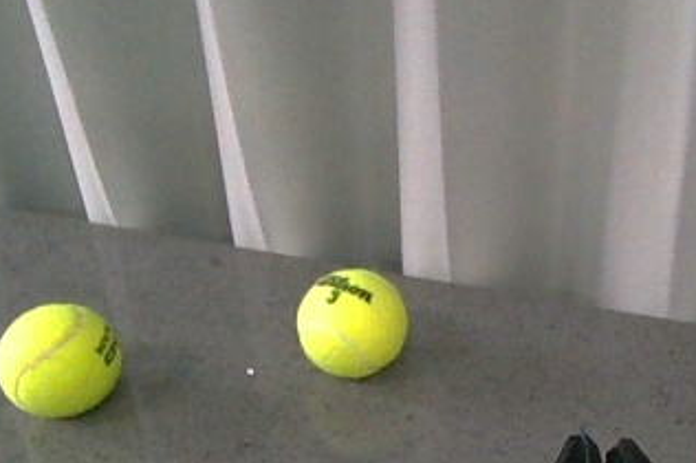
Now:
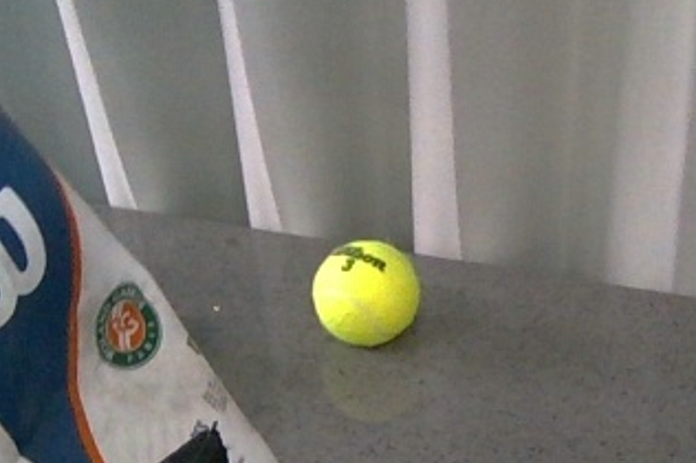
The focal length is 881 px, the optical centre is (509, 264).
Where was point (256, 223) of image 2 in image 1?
[239, 239]
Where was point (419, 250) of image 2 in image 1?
[407, 270]
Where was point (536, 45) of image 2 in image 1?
[528, 64]
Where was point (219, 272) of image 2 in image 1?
[201, 295]
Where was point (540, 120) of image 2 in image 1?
[532, 140]
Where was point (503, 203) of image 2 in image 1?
[494, 225]
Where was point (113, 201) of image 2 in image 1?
[91, 215]
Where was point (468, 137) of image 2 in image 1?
[457, 159]
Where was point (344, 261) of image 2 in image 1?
[329, 292]
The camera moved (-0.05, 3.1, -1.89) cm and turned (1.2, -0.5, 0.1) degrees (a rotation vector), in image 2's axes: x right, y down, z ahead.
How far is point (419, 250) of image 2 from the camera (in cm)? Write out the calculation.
Same point in image 1: (407, 270)
Lens distortion: small
Corrected for the turn = (407, 270) rotated by (-1.2, 0.5, -0.1) degrees = (415, 289)
Shift in y = 289 - 250 = 39 px
Pixels from centre = 289 - 264 = 25 px
Depth = (focal length * move down - pixels from centre * move ahead) / shift = (881 * 3.1 - 25 * (-1.89)) / 39 = (2731.1 - (-47.25)) / 39 = 2778.35 / 39 = 71.2 cm
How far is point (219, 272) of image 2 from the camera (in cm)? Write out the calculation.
Same point in image 1: (201, 295)
Lens distortion: small
Corrected for the turn = (201, 295) rotated by (-1.2, 0.5, -0.1) degrees = (209, 314)
Shift in y = 314 - 272 = 42 px
Pixels from centre = 314 - 264 = 50 px
Depth = (focal length * move down - pixels from centre * move ahead) / shift = (881 * 3.1 - 50 * (-1.89)) / 42 = (2731.1 - (-94.5)) / 42 = 2825.6 / 42 = 67.3 cm
